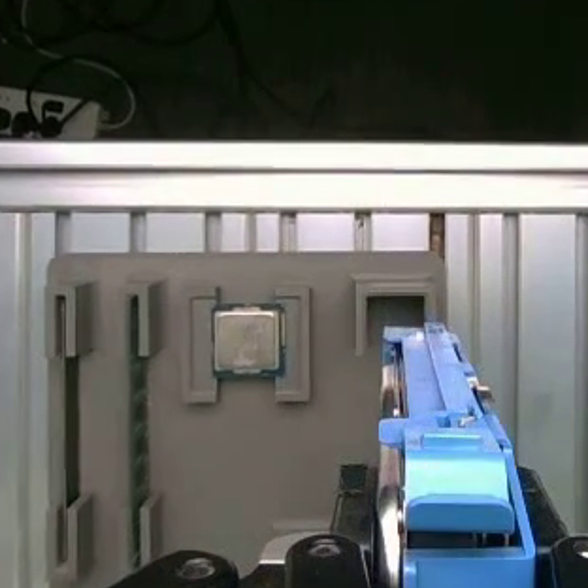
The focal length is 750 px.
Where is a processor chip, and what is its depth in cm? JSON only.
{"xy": [249, 330], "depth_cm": 37.7}
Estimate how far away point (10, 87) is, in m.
1.21
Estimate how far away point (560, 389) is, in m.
0.40
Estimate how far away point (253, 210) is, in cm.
39.9
